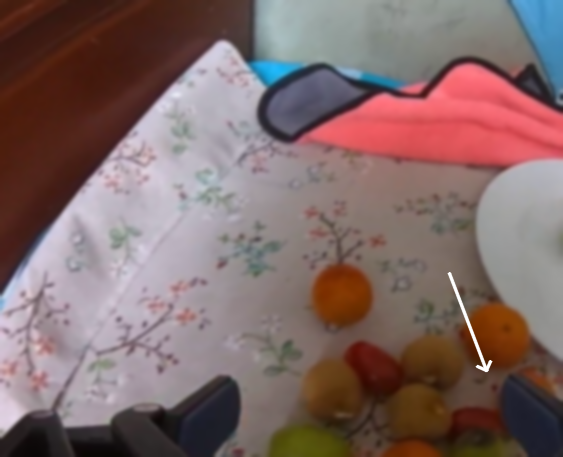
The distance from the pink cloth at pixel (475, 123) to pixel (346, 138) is 100 millimetres.
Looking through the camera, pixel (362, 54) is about 449 millimetres away.
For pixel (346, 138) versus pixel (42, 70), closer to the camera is pixel (42, 70).
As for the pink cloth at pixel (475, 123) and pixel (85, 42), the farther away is the pink cloth at pixel (475, 123).
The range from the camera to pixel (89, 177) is 288 millimetres.
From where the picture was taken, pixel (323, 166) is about 341 millimetres away.
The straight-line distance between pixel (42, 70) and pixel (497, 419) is 287 millimetres.
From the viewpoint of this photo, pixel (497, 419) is 193 millimetres away.
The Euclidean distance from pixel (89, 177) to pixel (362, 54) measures 289 millimetres.
